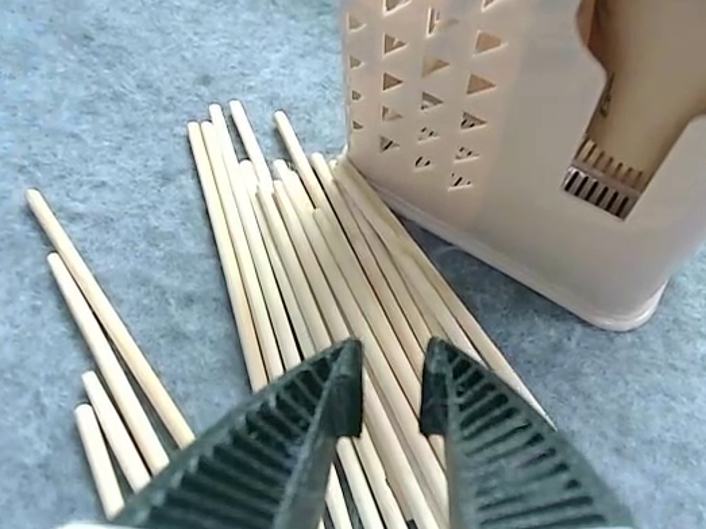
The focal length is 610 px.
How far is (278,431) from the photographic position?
10.6cm

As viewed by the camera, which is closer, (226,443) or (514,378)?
(226,443)

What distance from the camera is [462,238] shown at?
24.2cm

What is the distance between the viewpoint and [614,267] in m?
0.203

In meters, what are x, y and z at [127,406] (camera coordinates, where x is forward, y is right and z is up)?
(0.210, -0.074, -0.047)

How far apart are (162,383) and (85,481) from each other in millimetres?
36

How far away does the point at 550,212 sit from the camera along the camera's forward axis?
20.2cm

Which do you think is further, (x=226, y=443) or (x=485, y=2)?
(x=485, y=2)

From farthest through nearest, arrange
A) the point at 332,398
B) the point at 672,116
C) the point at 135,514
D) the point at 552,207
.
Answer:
the point at 552,207 > the point at 672,116 > the point at 332,398 > the point at 135,514

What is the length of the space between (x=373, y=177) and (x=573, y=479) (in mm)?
183

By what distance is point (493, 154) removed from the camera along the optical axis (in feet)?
0.651

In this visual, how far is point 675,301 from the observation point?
0.766 feet

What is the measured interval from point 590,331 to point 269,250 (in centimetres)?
12.8

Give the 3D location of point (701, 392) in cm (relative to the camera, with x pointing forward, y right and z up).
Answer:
(21.4, 12.6, -4.6)

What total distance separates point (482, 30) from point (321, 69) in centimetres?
15.2

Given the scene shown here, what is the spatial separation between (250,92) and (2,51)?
0.124 m

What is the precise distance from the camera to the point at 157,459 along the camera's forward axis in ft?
0.660

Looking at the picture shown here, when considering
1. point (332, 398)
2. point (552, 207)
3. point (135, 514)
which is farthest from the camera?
point (552, 207)

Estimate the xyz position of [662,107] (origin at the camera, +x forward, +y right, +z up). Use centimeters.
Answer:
(15.4, 8.2, 4.2)

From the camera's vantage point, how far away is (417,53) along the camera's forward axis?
0.613 feet

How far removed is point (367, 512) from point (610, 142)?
134 mm

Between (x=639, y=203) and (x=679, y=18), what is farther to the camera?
(x=639, y=203)

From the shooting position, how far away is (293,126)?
11.15 inches
